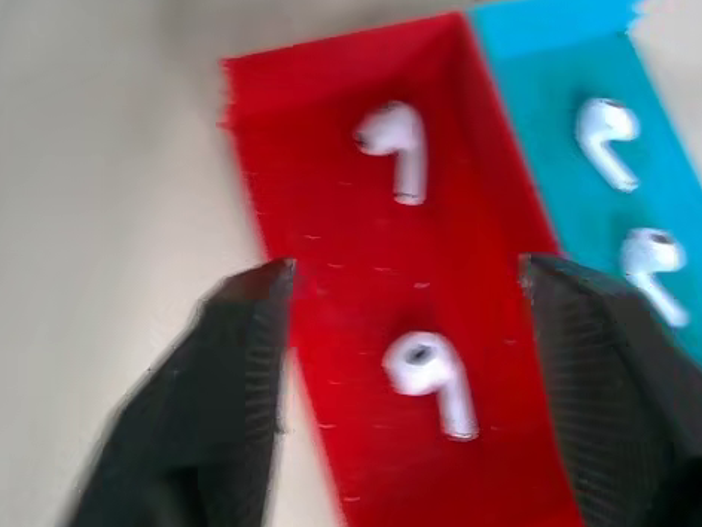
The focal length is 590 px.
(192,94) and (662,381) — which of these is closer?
(662,381)

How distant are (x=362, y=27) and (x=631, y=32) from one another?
103 mm

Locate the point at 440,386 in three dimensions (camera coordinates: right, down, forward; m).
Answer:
(0.027, 0.037, 0.178)

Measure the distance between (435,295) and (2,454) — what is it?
13.2 cm

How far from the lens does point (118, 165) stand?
0.19m

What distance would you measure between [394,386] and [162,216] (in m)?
0.09

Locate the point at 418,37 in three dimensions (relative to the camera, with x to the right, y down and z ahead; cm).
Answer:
(2.1, -7.0, 17.7)

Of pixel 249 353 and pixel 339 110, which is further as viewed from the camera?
pixel 339 110

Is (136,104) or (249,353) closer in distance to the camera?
(249,353)

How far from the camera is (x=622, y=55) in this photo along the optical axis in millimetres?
207

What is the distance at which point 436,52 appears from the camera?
7.33 inches

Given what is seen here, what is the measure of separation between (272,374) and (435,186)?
0.12m

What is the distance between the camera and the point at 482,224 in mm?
190

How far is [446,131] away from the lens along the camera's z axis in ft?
0.64

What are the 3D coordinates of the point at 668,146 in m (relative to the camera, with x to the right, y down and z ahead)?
(0.114, -0.042, 0.202)

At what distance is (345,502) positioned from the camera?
169 mm

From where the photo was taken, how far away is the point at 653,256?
18.6cm

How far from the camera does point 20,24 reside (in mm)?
196

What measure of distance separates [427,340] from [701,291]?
0.10 m

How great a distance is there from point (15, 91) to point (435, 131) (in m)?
0.14

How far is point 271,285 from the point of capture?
88 millimetres
